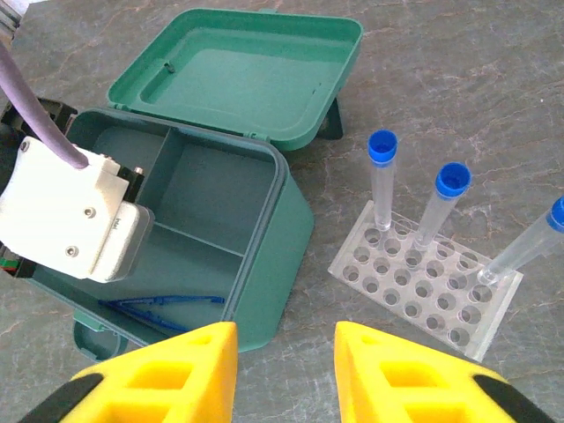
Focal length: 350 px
Q1. hand lined up w/ the case at pixel (274,256) to within 3 centimeters? (Y/N)
A1. N

Q2. How much do the fingers need to go left or right to get in line with the rack at pixel (397,292), in centimeters? Round it.
A2. right: 10

Q3. Find the depth of the rack at pixel (397,292). (Unit: centimeters) Round it. Just the number.
A3. 31

